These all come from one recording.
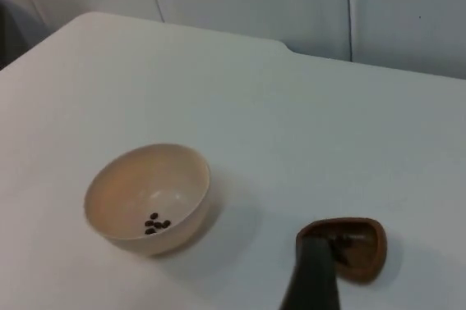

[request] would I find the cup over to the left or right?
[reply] right
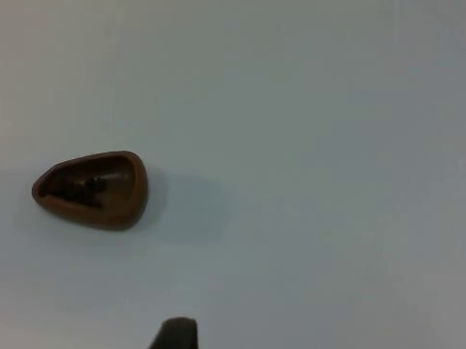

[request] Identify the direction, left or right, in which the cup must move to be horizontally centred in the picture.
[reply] right
